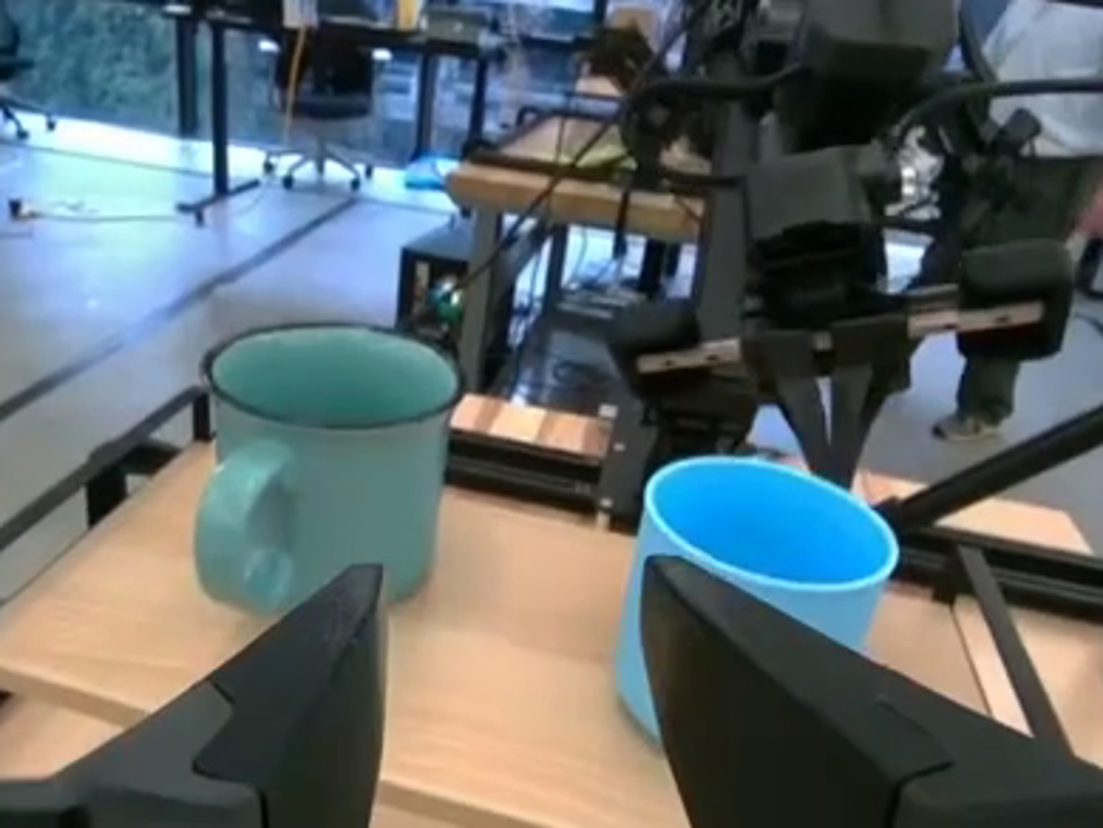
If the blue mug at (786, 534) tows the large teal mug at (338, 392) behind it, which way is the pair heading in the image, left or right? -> right
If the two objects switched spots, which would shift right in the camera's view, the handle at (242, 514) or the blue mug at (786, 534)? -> the handle
